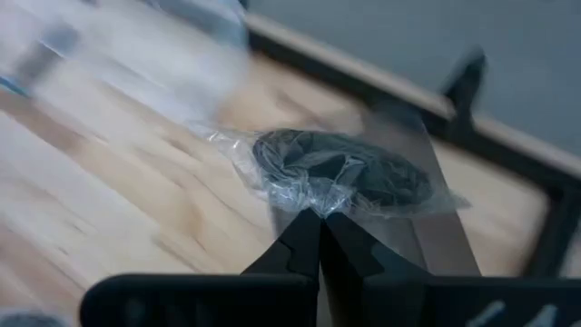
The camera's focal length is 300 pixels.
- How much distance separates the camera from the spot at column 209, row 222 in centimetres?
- 31.4 cm
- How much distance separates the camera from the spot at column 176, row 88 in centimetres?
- 36.4 cm
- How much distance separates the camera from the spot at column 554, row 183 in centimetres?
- 28.1 cm
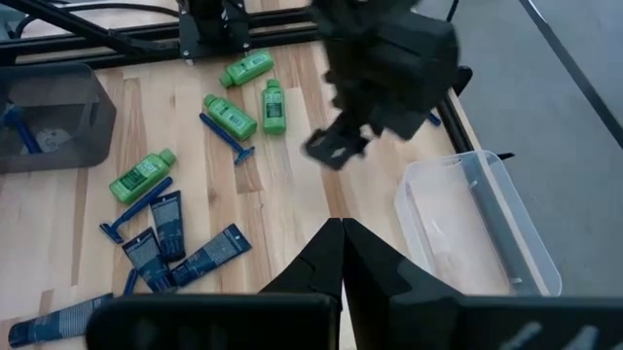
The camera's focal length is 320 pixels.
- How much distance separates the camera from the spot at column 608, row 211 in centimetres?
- 144.5 cm
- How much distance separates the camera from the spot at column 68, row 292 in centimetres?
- 41.4 cm
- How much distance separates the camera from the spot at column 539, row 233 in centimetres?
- 138.7 cm
